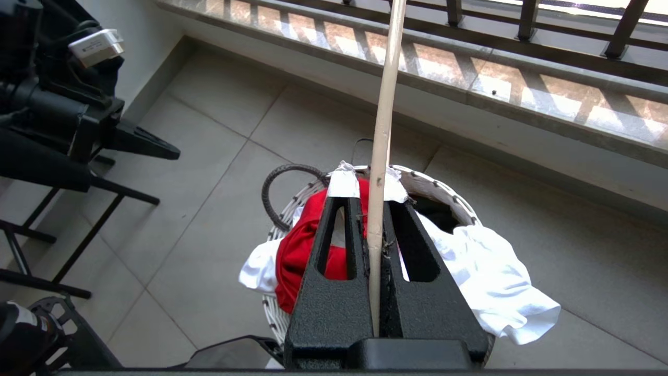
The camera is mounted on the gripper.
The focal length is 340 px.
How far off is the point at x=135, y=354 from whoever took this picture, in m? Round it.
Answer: Around 1.03 meters.
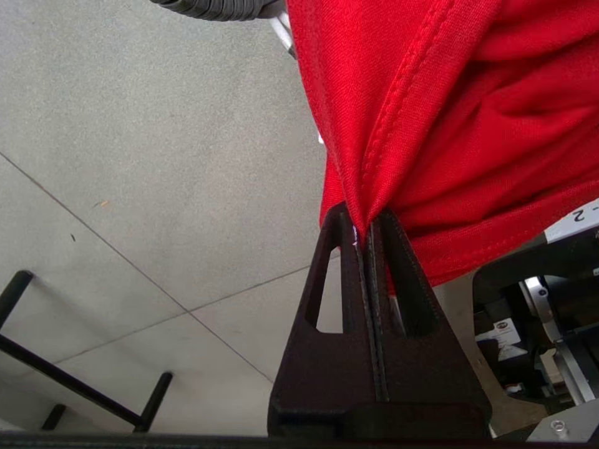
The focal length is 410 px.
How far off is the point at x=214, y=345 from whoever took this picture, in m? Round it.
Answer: Around 0.90 meters.
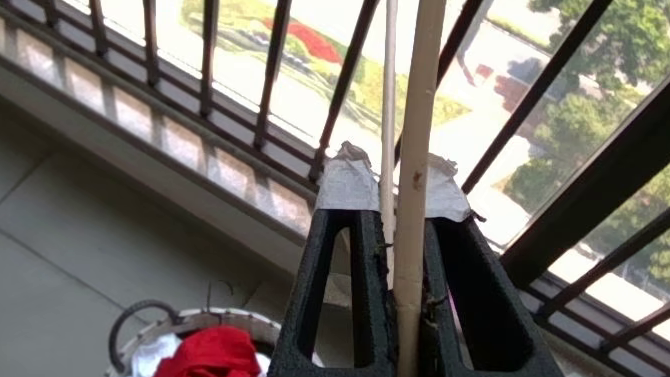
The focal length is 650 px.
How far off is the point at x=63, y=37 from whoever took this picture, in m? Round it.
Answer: Around 1.32 meters.
